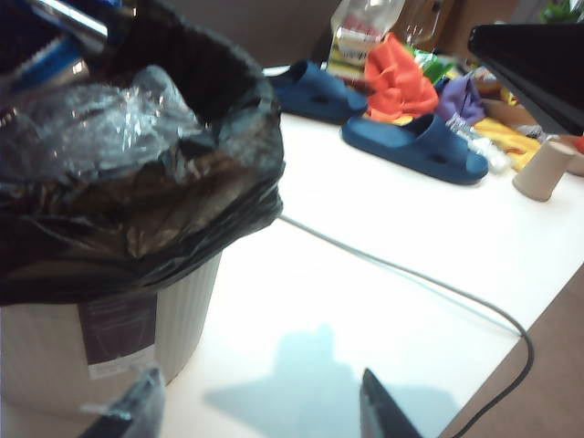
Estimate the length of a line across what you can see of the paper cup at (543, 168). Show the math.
Physical span ≈ 6.1 cm
Edge pixels: (531, 158), (558, 180)
Span in pixels = sqrt((558 - 531)^2 + (180 - 158)^2) = 35 px
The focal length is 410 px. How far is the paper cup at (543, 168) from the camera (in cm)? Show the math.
Distance = focal length * physical span / span in pixels = 410 * 6.1 / 35 = 71.5 cm
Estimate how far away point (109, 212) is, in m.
0.160
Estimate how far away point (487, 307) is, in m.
0.537
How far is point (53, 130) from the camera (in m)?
0.210
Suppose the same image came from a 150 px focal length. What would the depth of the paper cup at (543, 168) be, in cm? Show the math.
Distance = focal length * physical span / span in pixels = 150 * 6.1 / 35 = 26.1 cm
